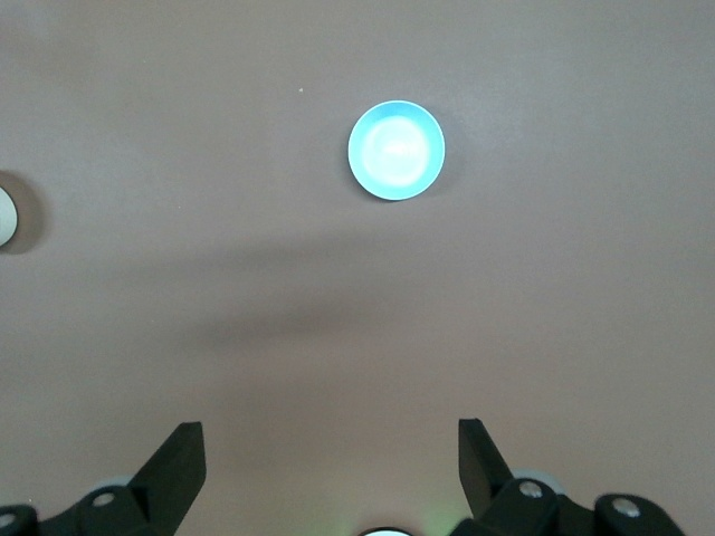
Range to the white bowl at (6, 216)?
Roughly 597 mm
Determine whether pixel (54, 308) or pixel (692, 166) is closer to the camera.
Pixel (692, 166)
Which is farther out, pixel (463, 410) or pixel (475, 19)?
Pixel (463, 410)
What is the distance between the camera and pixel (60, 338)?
Roughly 662 mm
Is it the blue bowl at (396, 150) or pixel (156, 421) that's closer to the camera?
The blue bowl at (396, 150)
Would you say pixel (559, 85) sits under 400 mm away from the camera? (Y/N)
N
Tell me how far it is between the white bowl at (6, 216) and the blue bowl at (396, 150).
Roughly 548 mm
